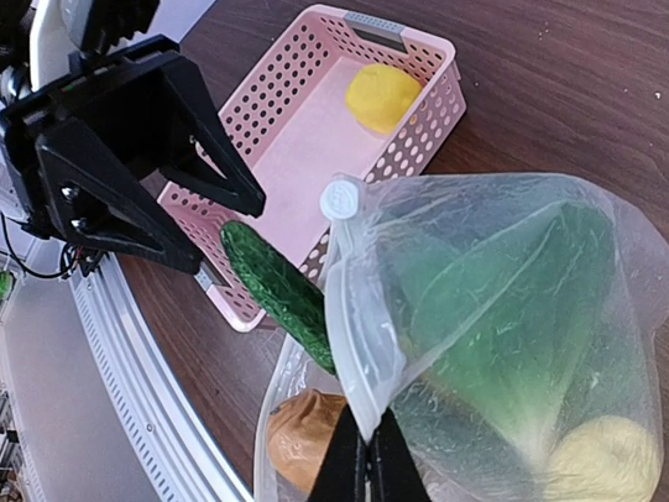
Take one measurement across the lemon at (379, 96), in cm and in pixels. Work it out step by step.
Actual span ~ 6.4 cm
Edges: (361, 123), (398, 69)
Span in the image = sqrt((398 - 361)**2 + (123 - 69)**2) = 65 px
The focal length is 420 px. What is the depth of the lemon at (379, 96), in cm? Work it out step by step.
Depth = focal length * actual span / span in the image = 420 * 6.4 / 65 = 41.4 cm
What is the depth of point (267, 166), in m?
0.48
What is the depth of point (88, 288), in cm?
57.4
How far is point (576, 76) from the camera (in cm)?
35.6
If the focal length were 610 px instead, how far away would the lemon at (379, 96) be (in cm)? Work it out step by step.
Depth = focal length * actual span / span in the image = 610 * 6.4 / 65 = 60.1 cm
